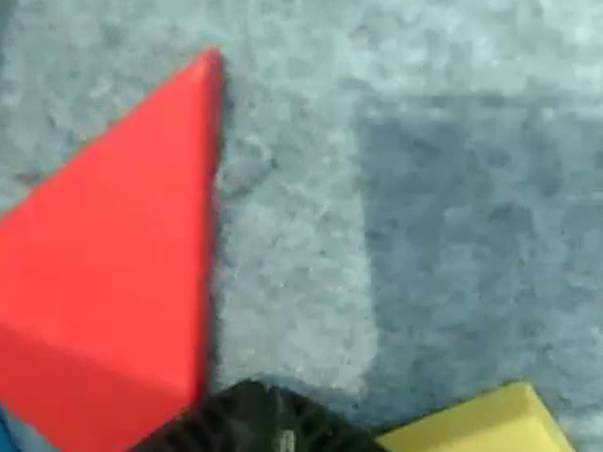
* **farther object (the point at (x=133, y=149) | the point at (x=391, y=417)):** point at (x=391, y=417)
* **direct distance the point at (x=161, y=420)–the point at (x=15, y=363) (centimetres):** 2.5
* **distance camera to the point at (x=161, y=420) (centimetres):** 11.8
